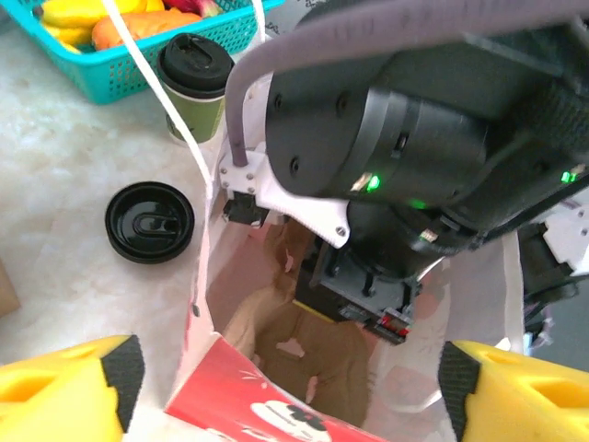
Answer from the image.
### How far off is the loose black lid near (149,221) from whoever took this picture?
The camera is 39 centimeters from the loose black lid near (149,221).

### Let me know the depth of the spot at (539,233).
I'd estimate 39 centimeters.

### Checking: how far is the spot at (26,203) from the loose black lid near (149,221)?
Estimated: 13 centimeters.

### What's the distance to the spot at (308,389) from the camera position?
It's 28 centimeters away.

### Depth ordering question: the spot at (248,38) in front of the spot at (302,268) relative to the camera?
Nope

